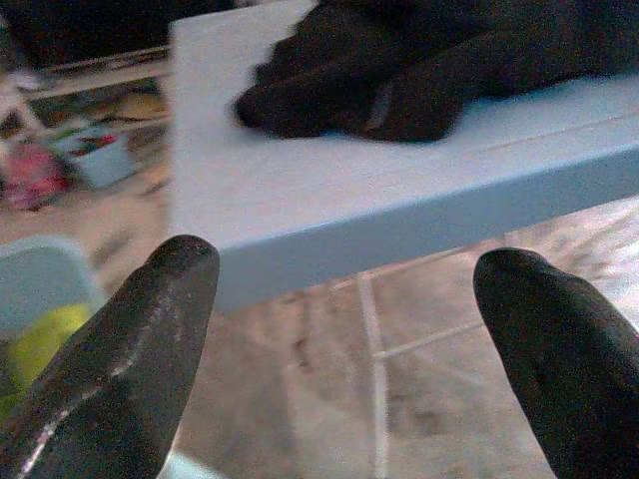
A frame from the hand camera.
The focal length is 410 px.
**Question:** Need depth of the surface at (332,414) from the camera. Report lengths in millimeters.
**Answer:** 861 mm

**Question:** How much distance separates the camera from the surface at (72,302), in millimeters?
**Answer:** 410 mm

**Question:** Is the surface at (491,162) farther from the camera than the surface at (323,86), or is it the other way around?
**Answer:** The surface at (323,86)

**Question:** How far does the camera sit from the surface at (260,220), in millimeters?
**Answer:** 198 mm

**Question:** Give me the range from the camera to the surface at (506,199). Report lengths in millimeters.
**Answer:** 205 mm

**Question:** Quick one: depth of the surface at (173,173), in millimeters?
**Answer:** 248 mm

